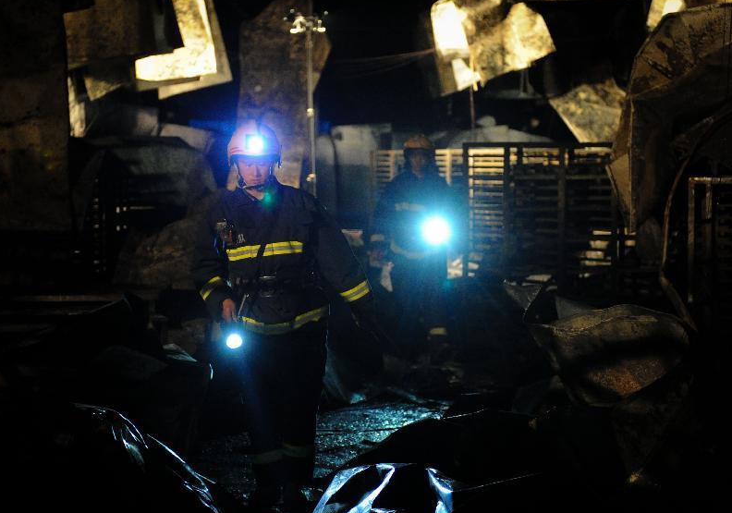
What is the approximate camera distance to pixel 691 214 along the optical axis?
16.7ft

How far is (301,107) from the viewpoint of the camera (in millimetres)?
15468

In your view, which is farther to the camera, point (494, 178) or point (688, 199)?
point (494, 178)

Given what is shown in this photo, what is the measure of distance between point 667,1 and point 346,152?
45.9ft

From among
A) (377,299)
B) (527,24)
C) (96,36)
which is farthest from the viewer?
(527,24)

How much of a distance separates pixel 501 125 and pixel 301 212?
59.4 ft

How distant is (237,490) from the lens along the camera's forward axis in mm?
4393

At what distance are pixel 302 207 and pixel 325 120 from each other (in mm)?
21012

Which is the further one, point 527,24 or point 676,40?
point 527,24

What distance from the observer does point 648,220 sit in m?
5.27

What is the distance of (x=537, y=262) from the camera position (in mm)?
10045

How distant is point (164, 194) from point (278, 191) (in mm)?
4465

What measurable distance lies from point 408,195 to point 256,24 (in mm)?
8926

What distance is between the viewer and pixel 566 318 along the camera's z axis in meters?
4.63

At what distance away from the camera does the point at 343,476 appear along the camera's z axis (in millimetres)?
3234

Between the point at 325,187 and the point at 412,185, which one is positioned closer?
the point at 412,185

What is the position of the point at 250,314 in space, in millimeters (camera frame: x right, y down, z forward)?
(-682, 345, 4091)

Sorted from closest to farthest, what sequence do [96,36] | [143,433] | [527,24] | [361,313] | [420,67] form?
[143,433] → [361,313] → [96,36] → [527,24] → [420,67]

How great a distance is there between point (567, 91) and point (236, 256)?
35.5 ft

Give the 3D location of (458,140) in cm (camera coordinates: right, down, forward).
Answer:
(275, -345, 2057)

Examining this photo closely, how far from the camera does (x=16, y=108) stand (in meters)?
5.97

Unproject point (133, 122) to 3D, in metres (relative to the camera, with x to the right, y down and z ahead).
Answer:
(-4.35, -2.51, 12.88)

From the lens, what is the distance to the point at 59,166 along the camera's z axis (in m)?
6.05
